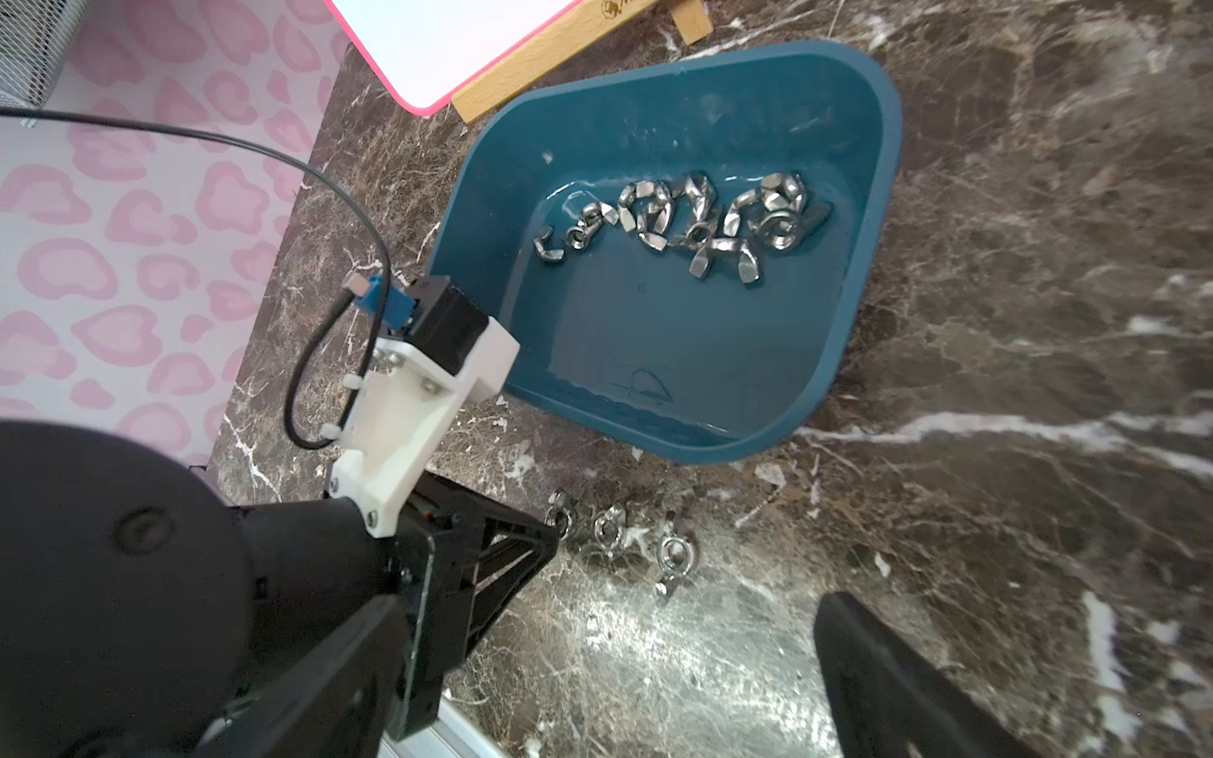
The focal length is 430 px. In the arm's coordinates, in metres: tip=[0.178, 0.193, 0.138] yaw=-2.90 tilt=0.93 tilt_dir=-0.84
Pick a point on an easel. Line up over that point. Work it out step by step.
Easel: at (570, 45)
Where the gripper would land: (750, 578)
Offset right in the picture ≈ -0.069 m
Offset up in the picture ≈ 0.297 m
Picture right, in the arm's axes = (cos(yaw), sin(yaw)) = (cos(-2.90), sin(-2.90)) = (-0.971, -0.239)
Picture up, in the arm's axes = (-sin(yaw), cos(yaw)) = (0.239, -0.971)
Move = offset right × picture right + offset up × picture up = -0.069 × (-0.971, -0.239) + 0.297 × (0.239, -0.971) = (0.138, -0.272) m
Goal = tip + move = (0.178, 0.193) + (0.138, -0.272) = (0.316, -0.079) m
Length of the move = √(0.138² + (-0.272)²) = 0.305 m
Lined up before moving (within 0.02 m)? 0.305 ≥ 0.02, so no
